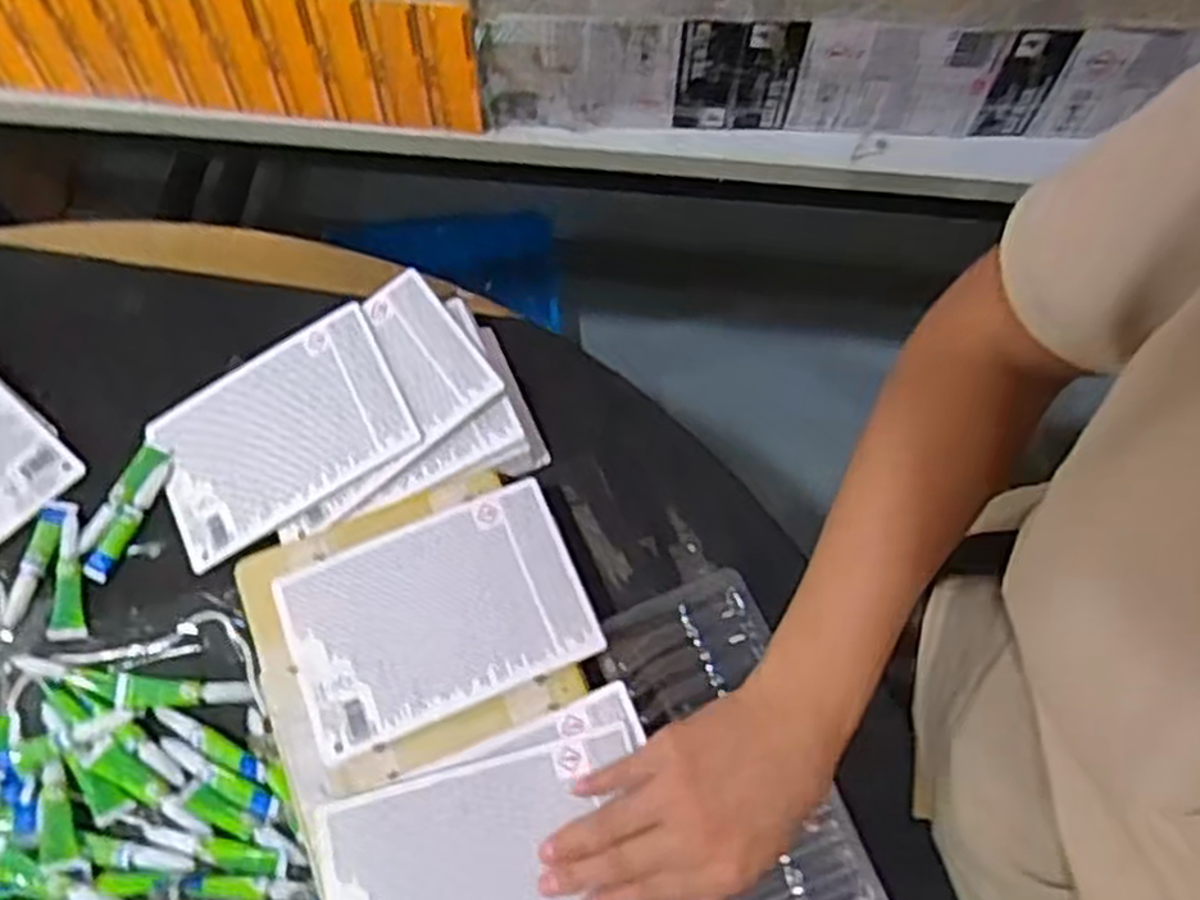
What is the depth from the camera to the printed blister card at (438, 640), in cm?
55.5
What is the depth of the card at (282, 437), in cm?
62.2
